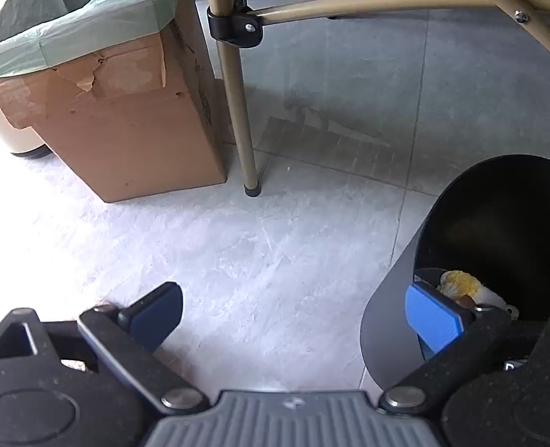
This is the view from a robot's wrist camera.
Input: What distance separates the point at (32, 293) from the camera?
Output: Roughly 527mm from the viewpoint.
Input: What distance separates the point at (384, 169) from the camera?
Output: Roughly 565mm from the viewpoint.
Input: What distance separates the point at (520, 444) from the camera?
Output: Roughly 43mm from the viewpoint.
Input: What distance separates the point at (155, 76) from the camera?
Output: Roughly 319mm from the viewpoint.
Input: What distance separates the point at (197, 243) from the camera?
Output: Roughly 542mm from the viewpoint.
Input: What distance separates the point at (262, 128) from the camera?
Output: Roughly 607mm from the viewpoint.
